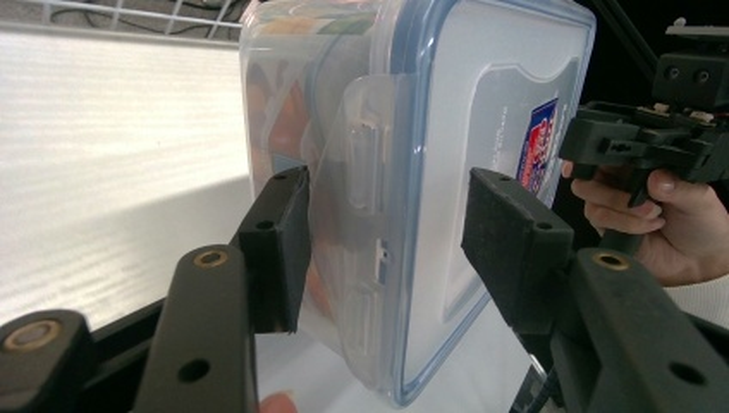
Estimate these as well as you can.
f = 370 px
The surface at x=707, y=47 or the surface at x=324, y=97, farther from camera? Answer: surface at x=707, y=47
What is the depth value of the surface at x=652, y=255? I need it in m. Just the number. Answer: 0.287
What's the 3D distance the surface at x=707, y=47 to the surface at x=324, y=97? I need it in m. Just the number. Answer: 0.275
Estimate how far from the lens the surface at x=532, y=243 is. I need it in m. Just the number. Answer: 0.080
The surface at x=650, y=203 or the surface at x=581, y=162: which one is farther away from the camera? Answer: surface at x=650, y=203
